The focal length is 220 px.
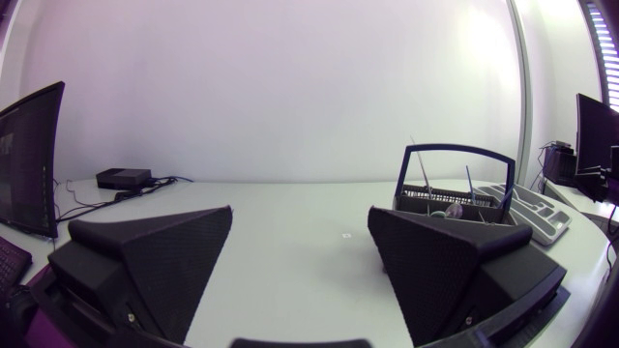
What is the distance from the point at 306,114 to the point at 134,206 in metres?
0.652

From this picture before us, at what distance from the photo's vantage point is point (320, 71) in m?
0.742

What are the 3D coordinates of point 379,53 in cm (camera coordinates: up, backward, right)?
(40.1, -73.9, 30.5)

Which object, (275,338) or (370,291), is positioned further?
(370,291)

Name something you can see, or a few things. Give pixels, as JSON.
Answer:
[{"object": "basket", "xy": [452, 198]}]

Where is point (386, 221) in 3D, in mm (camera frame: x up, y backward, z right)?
(-27, -85, 36)

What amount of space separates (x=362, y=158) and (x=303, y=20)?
1.864ft

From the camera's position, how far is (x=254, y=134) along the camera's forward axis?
0.773m

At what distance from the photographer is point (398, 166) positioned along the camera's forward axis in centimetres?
83.9

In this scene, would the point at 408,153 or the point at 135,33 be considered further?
the point at 135,33

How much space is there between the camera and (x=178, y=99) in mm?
724

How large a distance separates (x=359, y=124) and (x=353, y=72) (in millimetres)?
193

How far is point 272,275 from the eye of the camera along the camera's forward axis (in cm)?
31.9

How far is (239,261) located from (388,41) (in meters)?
0.877

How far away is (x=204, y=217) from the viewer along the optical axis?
0.251 ft

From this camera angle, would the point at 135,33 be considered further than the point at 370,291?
Yes

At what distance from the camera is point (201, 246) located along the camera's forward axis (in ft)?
0.237

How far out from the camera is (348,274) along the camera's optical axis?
12.58 inches
